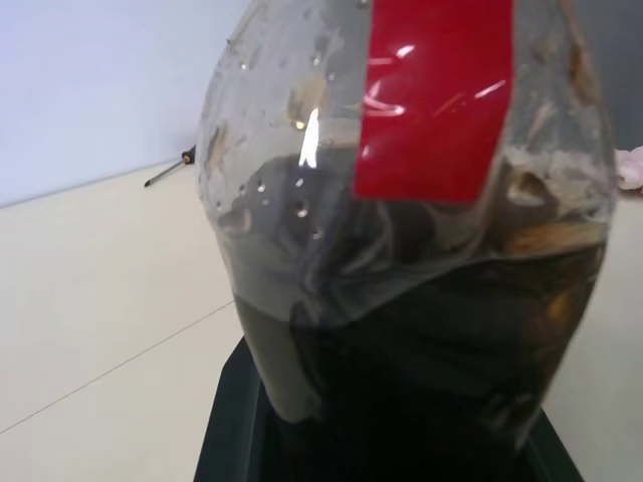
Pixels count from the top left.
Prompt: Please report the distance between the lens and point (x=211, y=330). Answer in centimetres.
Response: 24.1

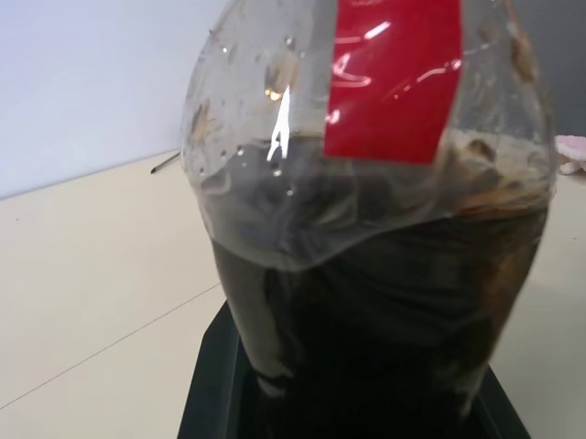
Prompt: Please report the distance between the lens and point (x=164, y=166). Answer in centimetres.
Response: 52.8

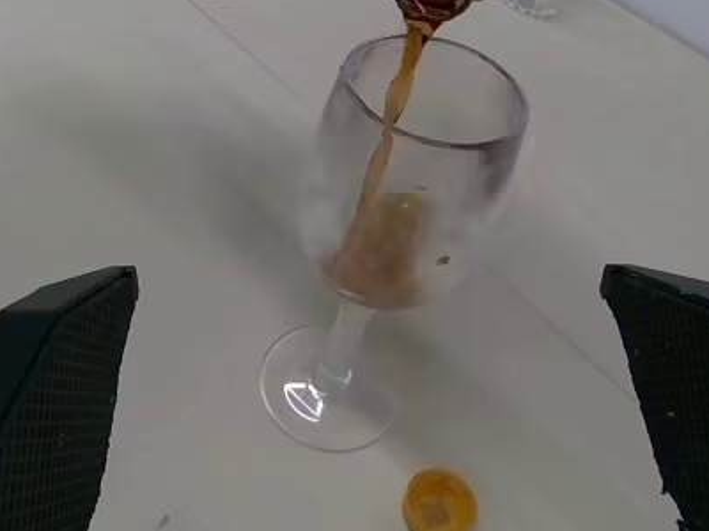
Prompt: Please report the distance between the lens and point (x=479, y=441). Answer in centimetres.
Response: 33.7

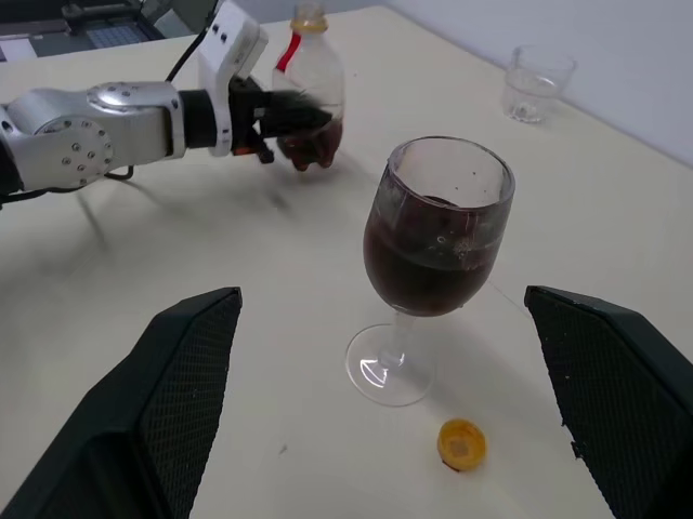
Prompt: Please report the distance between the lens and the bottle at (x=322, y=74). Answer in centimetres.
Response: 38.8

